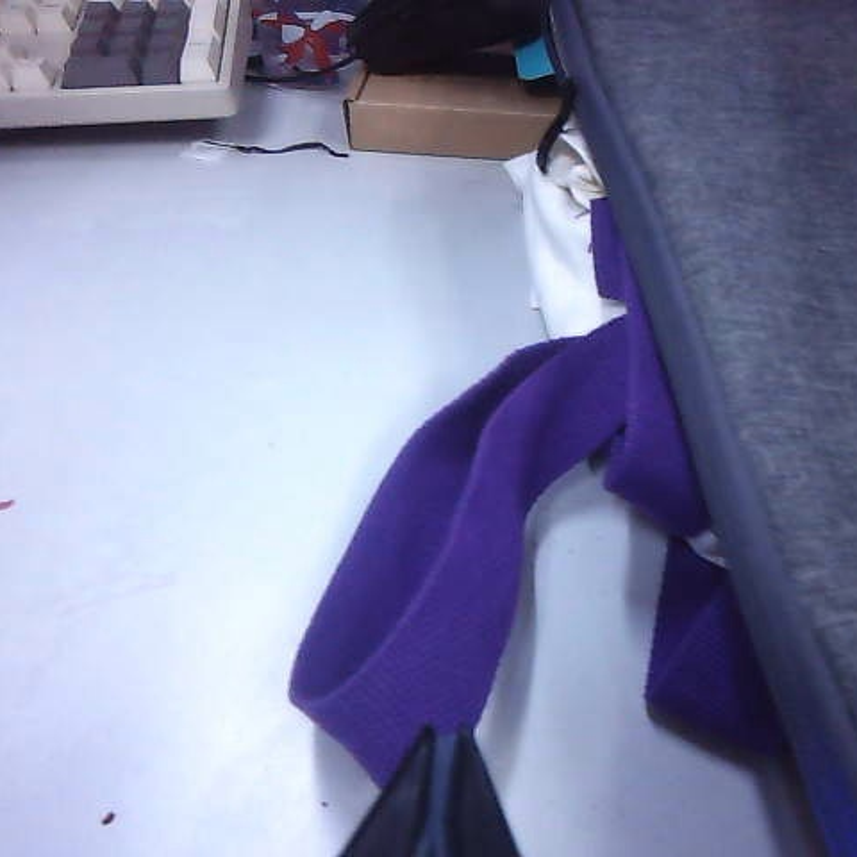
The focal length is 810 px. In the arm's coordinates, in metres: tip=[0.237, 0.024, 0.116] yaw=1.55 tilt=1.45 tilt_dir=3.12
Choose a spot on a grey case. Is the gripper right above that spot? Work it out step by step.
Grey case: pixel (797, 268)
Where the gripper would land: below the image
Gap right in the image ≈ 0.084 m
Gap up in the image ≈ 0.160 m
Image right, in the arm's axes = (cos(yaw), sin(yaw)) = (cos(1.55), sin(1.55)) = (0.021, 1.000)
Image up, in the arm's axes = (-sin(yaw), cos(yaw)) = (-1.000, 0.021)
Move = gap right * image right + gap up * image up = 0.084 * (0.021, 1.000) + 0.160 * (-1.000, 0.021) = (-0.158, 0.087) m
Target = tip + move = (0.237, 0.024) + (-0.158, 0.087) = (0.079, 0.111) m
Distance to move = sqrt((-0.158)^2 + 0.087^2) = 0.180 m
Lined up (within 0.02 m)? 0.180 >= 0.02, so no
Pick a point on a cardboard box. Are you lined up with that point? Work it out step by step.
Cardboard box: pixel (440, 111)
Where the gripper would land: below the image
Gap right in the image ≈ -0.044 m
Gap up in the image ≈ 0.405 m
Image right, in the arm's axes = (cos(yaw), sin(yaw)) = (cos(1.55), sin(1.55)) = (0.021, 1.000)
Image up, in the arm's axes = (-sin(yaw), cos(yaw)) = (-1.000, 0.021)
Move = gap right * image right + gap up * image up = -0.044 * (0.021, 1.000) + 0.405 * (-1.000, 0.021) = (-0.406, -0.035) m
Target = tip + move = (0.237, 0.024) + (-0.406, -0.035) = (-0.169, -0.011) m
Distance to move = sqrt((-0.406)^2 + (-0.035)^2) = 0.408 m
Lined up (within 0.02 m)? 0.408 >= 0.02, so no
